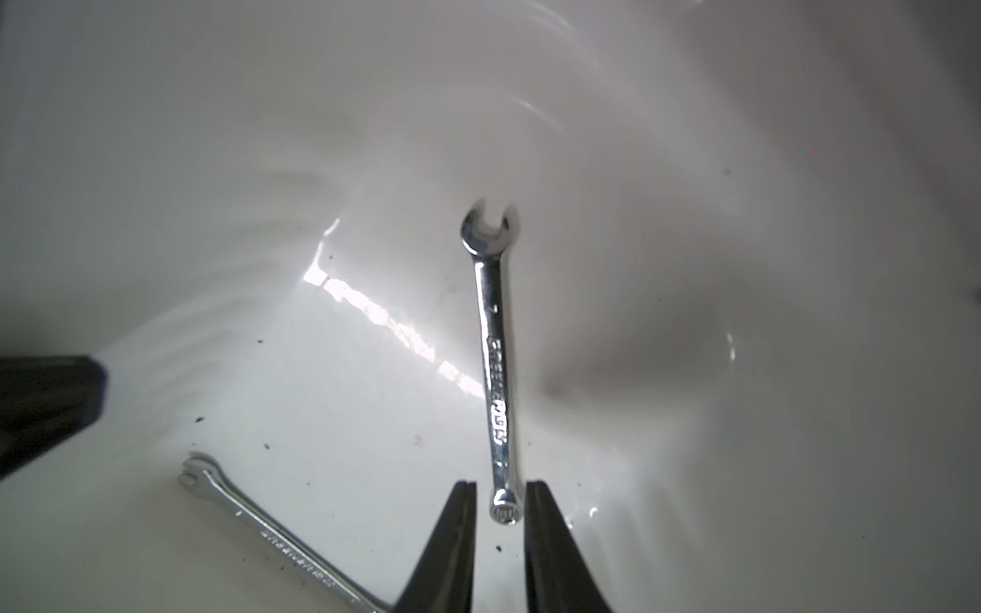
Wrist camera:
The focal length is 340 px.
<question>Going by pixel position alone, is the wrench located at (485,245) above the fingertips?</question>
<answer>yes</answer>
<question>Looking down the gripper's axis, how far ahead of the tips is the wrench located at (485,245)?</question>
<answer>0.037 m</answer>
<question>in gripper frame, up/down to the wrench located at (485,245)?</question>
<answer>up: 0.057 m</answer>
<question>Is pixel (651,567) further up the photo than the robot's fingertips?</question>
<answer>no</answer>
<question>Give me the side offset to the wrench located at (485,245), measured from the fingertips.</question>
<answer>left: 0.002 m</answer>
